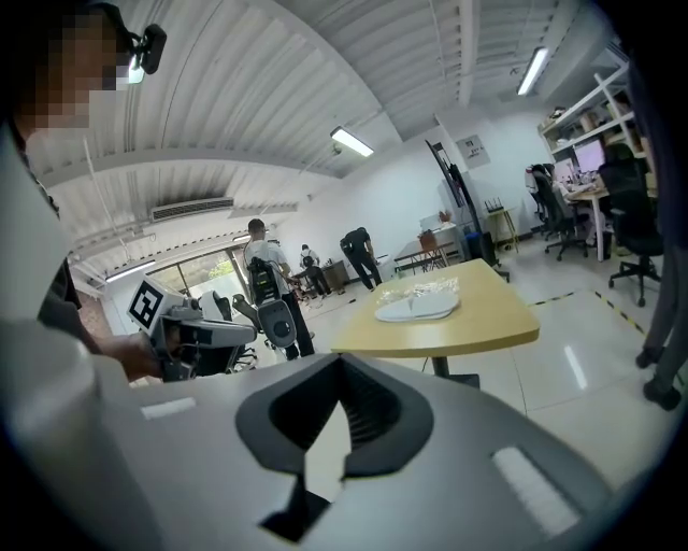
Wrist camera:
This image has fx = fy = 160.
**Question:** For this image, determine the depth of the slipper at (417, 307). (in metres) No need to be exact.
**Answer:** 0.55 metres.

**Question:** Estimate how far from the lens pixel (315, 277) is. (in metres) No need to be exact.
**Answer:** 4.62 metres.

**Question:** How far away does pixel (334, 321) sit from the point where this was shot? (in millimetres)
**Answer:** 2844 millimetres.

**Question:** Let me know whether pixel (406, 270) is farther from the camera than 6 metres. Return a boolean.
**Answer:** False

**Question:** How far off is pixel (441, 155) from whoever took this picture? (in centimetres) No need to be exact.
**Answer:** 268 centimetres.

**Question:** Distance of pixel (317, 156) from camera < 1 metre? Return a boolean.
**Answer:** False

